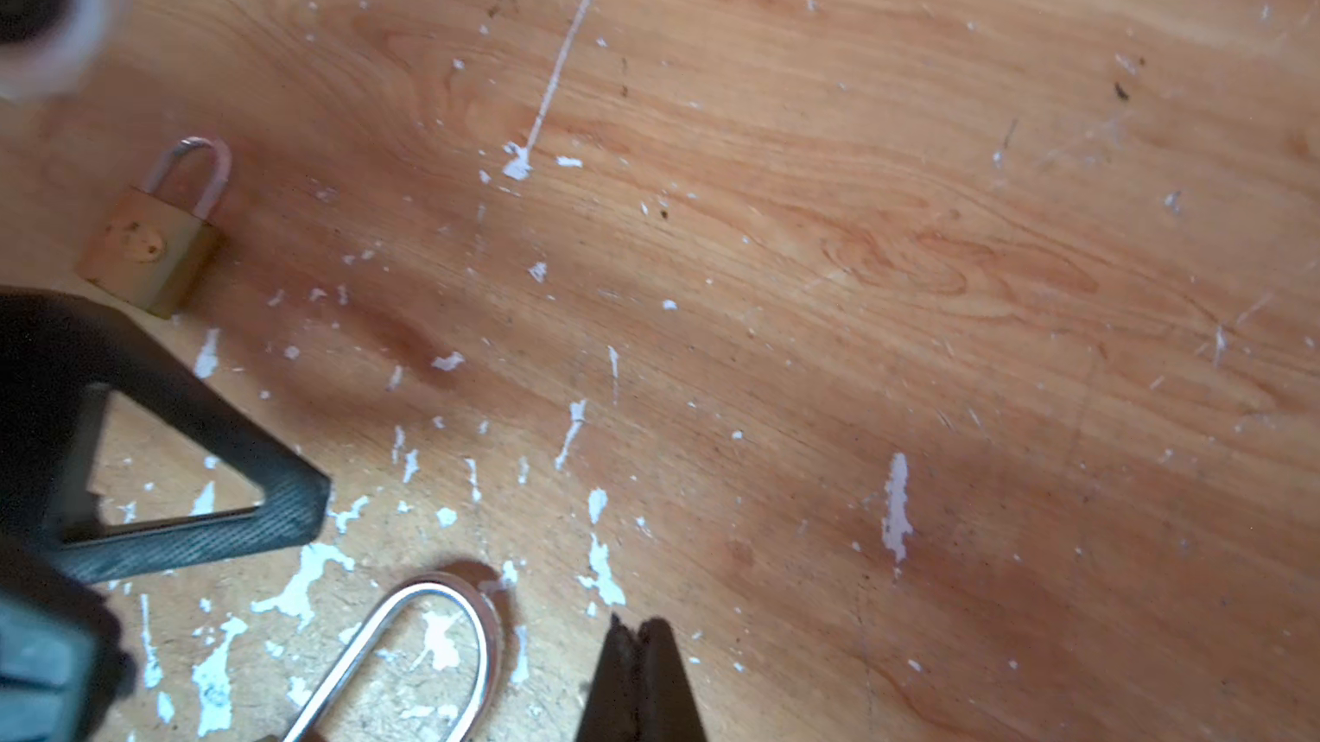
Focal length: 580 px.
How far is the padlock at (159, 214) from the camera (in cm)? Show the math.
Real size ≈ 4.3 cm
Edge pixels: (125, 192), (214, 250)
Apparent size = sqrt((214 - 125)^2 + (250 - 192)^2) = 106 px
Depth = focal length * real size / apparent size = 580 * 4.3 / 106 = 23.5 cm
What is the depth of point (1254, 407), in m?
0.165
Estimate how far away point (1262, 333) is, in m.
0.169
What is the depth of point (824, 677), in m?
0.163
